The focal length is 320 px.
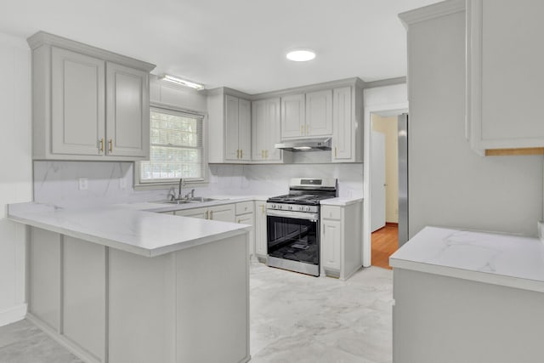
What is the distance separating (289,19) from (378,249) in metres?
3.80

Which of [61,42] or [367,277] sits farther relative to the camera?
[367,277]

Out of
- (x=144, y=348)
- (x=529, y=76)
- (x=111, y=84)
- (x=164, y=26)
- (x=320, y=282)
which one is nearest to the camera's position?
(x=529, y=76)

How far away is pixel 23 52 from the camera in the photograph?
8.89 feet

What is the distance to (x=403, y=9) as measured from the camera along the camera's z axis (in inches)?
86.0

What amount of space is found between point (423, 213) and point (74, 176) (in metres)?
3.04

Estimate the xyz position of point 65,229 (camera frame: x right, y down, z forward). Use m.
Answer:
(-1.27, 0.30, 1.97)

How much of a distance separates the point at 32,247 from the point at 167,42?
2093 millimetres

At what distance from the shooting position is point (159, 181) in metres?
3.88

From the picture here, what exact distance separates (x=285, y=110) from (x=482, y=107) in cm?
335

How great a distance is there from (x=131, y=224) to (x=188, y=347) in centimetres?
87

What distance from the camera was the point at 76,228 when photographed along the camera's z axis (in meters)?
1.95

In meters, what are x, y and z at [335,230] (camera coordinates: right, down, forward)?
(0.73, 0.57, 3.69)

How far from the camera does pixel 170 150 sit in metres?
4.10

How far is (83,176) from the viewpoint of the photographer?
10.3 ft

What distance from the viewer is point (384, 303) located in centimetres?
297

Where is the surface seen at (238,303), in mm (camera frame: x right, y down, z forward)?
(-205, 748, 1962)

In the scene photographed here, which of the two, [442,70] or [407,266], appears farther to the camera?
[442,70]

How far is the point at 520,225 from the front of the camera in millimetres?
1640

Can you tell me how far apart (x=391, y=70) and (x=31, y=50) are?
345cm

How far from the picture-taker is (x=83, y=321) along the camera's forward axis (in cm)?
209

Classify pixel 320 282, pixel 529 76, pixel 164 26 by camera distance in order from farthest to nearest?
pixel 320 282
pixel 164 26
pixel 529 76

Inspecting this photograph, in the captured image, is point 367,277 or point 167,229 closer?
point 167,229
